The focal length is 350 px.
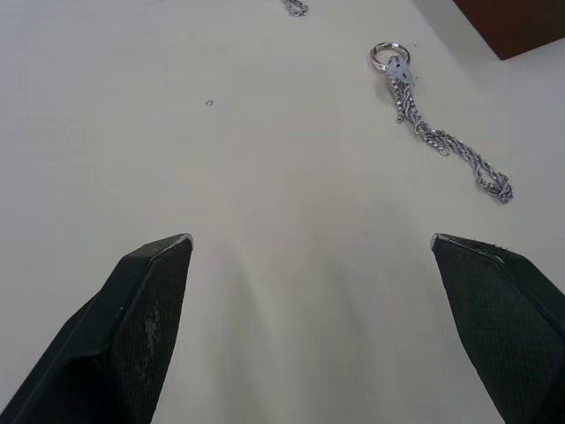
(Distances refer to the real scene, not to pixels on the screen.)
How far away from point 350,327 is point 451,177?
8.0 cm

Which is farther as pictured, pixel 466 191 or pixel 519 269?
pixel 466 191

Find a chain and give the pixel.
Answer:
[441, 141]

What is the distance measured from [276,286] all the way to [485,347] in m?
0.08

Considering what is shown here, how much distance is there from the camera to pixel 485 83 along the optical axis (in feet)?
0.56

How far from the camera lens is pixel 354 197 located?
0.493 ft

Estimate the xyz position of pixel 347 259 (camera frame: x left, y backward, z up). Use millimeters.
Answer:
(-26, -140, -19)

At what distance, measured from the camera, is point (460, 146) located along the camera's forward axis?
15.9cm

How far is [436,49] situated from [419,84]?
26 millimetres

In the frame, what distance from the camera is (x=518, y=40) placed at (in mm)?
167

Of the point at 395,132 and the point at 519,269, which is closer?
the point at 519,269

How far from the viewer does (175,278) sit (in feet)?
0.27

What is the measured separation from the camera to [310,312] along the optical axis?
0.438 feet

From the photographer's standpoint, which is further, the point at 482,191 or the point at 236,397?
the point at 482,191

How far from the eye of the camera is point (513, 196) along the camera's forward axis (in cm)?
14.9

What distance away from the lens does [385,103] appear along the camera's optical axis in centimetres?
16.8

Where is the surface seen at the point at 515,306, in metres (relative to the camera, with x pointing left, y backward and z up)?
(-0.044, -0.065, -0.018)

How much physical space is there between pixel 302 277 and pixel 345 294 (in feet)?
0.06
